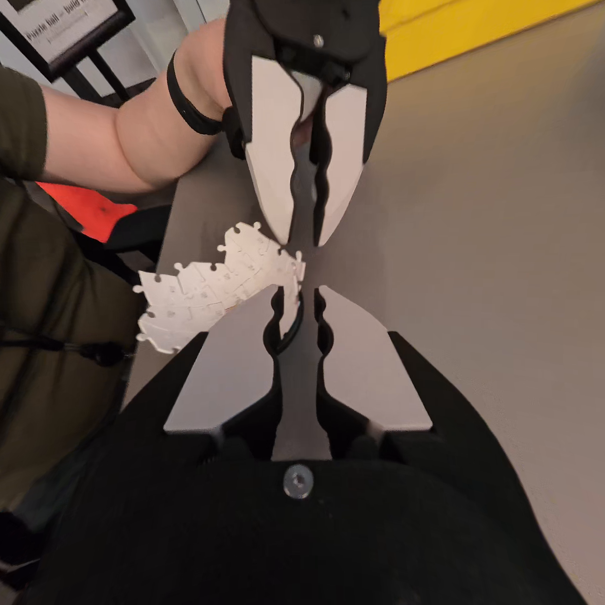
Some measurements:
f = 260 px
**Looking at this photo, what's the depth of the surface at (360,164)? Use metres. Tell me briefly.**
Roughly 0.156 m.

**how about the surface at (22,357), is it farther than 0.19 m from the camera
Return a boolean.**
true

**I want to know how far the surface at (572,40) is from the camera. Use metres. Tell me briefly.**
About 0.255 m from the camera.

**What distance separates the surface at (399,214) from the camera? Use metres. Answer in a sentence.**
It's 0.221 m away.

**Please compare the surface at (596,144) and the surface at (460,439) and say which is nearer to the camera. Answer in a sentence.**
It looks like the surface at (460,439) is nearer.

